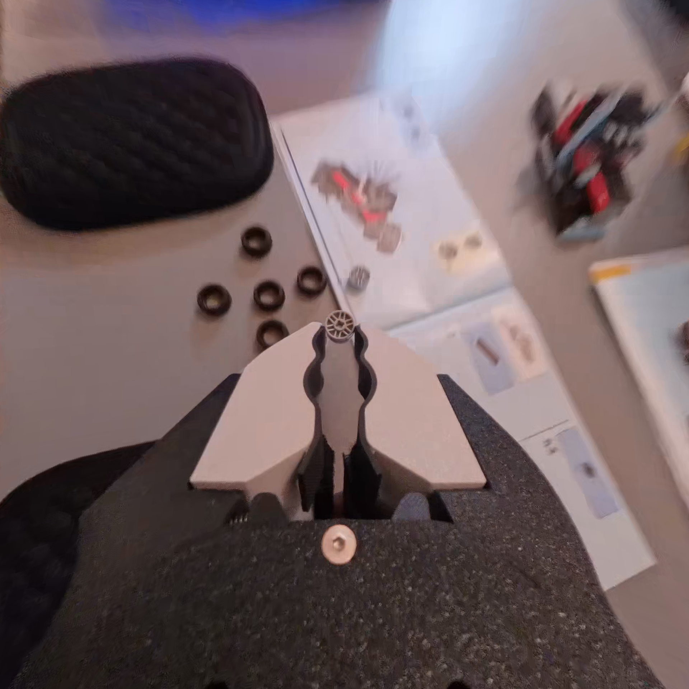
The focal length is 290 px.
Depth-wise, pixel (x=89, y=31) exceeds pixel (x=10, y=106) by 4.2 cm.
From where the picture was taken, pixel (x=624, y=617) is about 17.2 cm away.
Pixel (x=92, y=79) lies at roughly 21.0 cm from the camera.
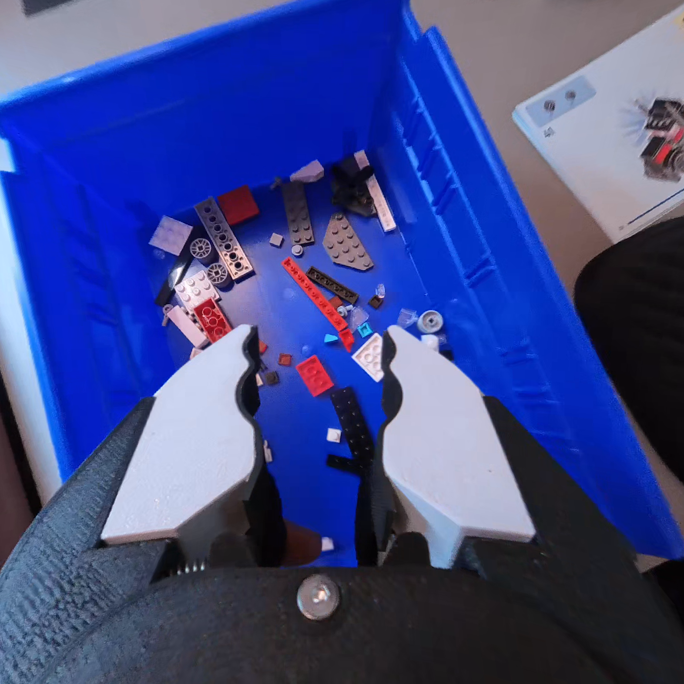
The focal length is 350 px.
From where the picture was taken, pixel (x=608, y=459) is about 15.0 cm away.
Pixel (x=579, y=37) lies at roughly 29.7 cm from the camera.
